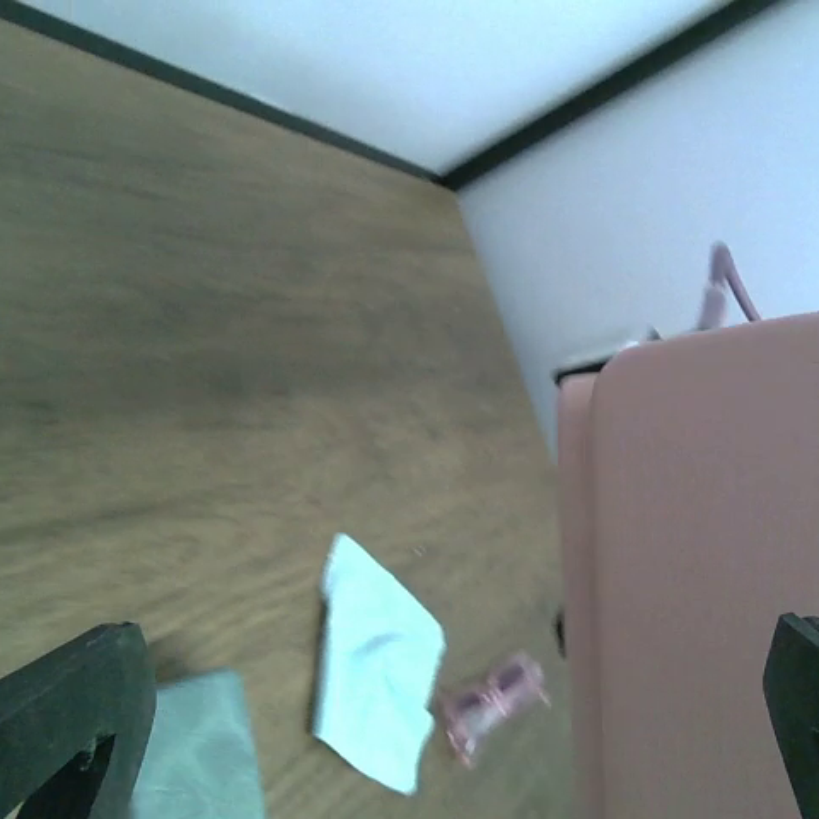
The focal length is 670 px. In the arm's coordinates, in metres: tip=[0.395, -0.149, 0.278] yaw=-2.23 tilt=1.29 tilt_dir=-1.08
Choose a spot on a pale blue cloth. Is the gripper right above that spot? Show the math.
Pale blue cloth: at (200, 766)
Going straight down, the gripper lands: left of the picture
Offset right in the picture: about 0.124 m
Offset up in the picture: about 0.024 m
Picture right, in the arm's axes = (cos(yaw), sin(yaw)) = (cos(-2.23), sin(-2.23)) = (-0.612, -0.790)
Picture up, in the arm's axes = (-sin(yaw), cos(yaw)) = (0.790, -0.612)
Move = offset right * picture right + offset up * picture up = 0.124 * (-0.612, -0.790) + 0.024 * (0.790, -0.612) = (-0.057, -0.113) m
Goal = tip + move = (0.395, -0.149) + (-0.057, -0.113) = (0.338, -0.262) m
Length of the move = sqrt((-0.057)^2 + (-0.113)^2) = 0.127 m
Lined up (within 0.02 m)? 0.127 >= 0.02, so no
